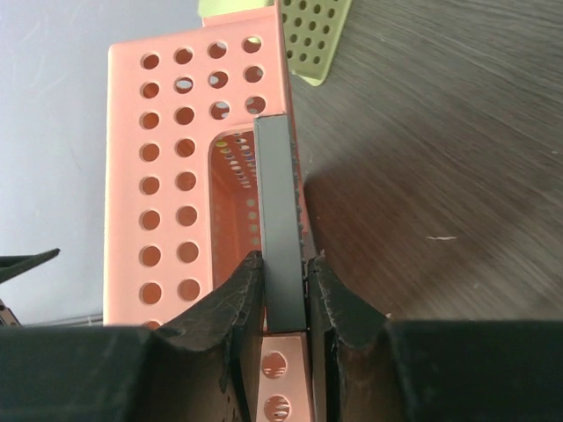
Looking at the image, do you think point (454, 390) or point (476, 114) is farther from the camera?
point (476, 114)

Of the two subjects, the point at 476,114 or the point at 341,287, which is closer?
the point at 341,287

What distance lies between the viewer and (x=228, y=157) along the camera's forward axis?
0.582 feet

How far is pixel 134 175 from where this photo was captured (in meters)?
0.164

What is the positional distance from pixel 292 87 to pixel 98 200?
1.527ft

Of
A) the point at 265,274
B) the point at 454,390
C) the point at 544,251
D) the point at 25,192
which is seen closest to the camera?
the point at 454,390

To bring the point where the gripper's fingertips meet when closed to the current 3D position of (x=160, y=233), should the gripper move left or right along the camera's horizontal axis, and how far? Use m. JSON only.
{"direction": "left", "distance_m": 0.052}

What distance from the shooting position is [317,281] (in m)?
0.109

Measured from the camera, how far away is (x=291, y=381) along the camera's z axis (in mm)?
132

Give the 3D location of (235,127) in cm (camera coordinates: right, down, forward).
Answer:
(-1.9, -3.5, 16.1)

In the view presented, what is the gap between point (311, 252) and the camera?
0.428m

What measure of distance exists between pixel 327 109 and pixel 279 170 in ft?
0.894

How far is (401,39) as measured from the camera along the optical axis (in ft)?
0.993

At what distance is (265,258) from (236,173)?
2.64 inches

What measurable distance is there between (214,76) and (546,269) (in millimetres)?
212

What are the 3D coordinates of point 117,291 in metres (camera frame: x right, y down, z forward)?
(-0.066, 0.033, 0.155)

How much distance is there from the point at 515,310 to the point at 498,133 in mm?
113

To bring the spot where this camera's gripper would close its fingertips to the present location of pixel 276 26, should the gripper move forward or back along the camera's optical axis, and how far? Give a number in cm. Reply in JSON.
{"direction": "forward", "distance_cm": 1.9}

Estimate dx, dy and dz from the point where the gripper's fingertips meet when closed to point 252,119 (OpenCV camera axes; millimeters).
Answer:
(-15, -59, 13)

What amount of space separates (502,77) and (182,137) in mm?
201

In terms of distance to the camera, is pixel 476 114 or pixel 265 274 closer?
pixel 265 274

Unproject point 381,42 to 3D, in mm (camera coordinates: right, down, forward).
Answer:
(85, -144, 322)

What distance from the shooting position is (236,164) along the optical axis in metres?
0.181

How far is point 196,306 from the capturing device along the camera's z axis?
91 millimetres

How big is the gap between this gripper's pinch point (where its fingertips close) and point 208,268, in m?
0.031

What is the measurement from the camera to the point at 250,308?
9.0 centimetres

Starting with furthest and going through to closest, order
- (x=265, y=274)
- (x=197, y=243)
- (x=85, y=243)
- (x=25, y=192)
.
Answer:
(x=85, y=243)
(x=25, y=192)
(x=197, y=243)
(x=265, y=274)
